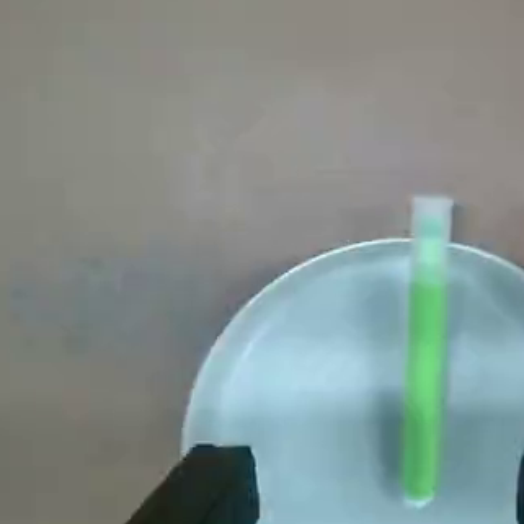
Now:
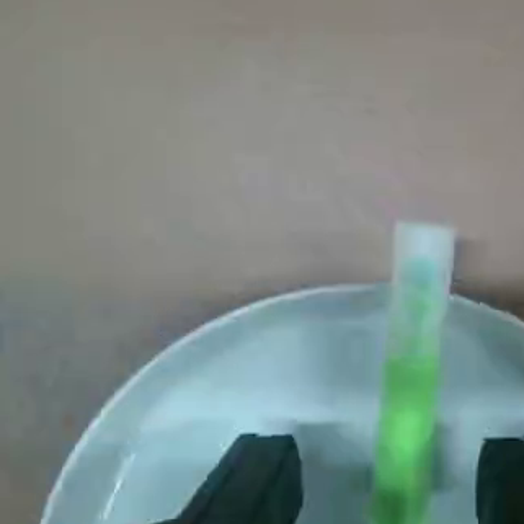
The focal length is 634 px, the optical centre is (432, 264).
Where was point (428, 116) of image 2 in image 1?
[427, 122]
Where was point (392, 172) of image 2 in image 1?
[404, 162]
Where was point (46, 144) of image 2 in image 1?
[163, 154]
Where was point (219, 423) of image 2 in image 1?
[295, 340]
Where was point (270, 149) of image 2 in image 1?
[318, 150]
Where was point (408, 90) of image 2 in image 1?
[413, 104]
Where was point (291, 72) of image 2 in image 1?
[330, 95]
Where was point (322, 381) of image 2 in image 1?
[364, 308]
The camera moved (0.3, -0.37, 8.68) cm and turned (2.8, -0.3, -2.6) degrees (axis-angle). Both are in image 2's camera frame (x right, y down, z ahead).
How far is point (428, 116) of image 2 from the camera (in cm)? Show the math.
In image 1: (427, 122)
Lens distortion: small
With the camera's turn undone = (427, 122) rotated by (-2.8, 0.3, 2.6) degrees = (436, 154)
Disparity in y = 154 - 116 = 38 px
Pixels from centre = 154 - 264 = -110 px
Depth = (focal length * move down - pixels from centre * move ahead) / disparity = (634 * (-0.37) - (-110) * 8.68) / 38 = (-234.58 - (-954.8)) / 38 = 720.22 / 38 = 19.0 cm
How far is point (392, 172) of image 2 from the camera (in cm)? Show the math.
In image 1: (404, 162)
Lens distortion: small
With the camera's turn undone = (404, 162) rotated by (-2.8, 0.3, 2.6) degrees = (411, 192)
Disparity in y = 192 - 172 = 20 px
Pixels from centre = 192 - 264 = -72 px
Depth = (focal length * move down - pixels from centre * move ahead) / disparity = (634 * (-0.37) - (-72) * 8.68) / 20 = (-234.58 - (-624.96)) / 20 = 390.38 / 20 = 19.5 cm
